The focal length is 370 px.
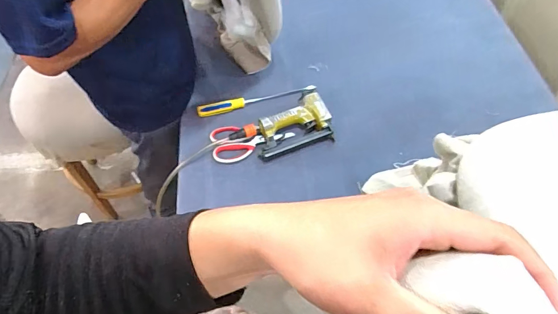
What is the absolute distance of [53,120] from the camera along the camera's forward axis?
1.071 meters

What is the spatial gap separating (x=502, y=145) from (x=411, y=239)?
0.600 metres

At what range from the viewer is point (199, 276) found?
0.259 meters

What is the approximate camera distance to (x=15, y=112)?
1.054 m

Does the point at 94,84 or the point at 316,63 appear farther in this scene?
the point at 316,63

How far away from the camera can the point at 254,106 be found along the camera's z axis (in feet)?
3.061

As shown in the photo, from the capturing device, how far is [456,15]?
1.115m

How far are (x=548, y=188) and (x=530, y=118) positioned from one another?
0.137 metres

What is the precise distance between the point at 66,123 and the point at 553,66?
214.5cm

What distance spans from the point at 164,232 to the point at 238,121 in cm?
67.1

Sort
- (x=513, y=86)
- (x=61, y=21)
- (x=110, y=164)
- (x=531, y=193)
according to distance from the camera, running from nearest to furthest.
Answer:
(x=61, y=21)
(x=531, y=193)
(x=513, y=86)
(x=110, y=164)

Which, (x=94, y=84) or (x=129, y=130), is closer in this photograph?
(x=94, y=84)

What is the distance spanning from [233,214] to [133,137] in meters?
0.723

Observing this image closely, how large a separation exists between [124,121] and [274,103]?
35.6cm

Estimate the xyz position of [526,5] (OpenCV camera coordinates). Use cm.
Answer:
(122.3, -74.8, 183.2)

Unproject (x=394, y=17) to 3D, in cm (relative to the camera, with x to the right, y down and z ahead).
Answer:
(35.6, -42.8, 114.1)

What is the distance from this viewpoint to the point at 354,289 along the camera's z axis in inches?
7.52

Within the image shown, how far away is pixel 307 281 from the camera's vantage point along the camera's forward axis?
204mm

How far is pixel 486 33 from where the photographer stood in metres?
1.074

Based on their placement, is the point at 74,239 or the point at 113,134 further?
the point at 113,134

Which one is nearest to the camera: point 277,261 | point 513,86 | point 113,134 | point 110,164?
point 277,261

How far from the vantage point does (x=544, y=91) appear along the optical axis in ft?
3.213

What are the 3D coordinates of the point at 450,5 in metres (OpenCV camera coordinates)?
(0.531, -0.466, 1.146)
